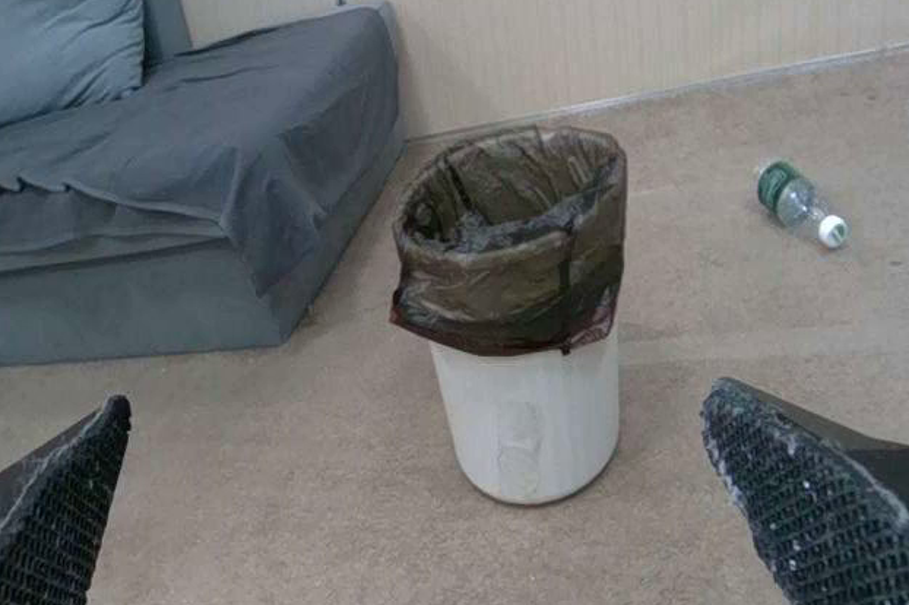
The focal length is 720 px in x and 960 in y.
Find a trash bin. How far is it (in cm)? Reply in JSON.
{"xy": [500, 275], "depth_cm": 65.6}
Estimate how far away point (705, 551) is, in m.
0.63
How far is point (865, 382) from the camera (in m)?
0.74
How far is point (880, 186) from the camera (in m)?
1.01
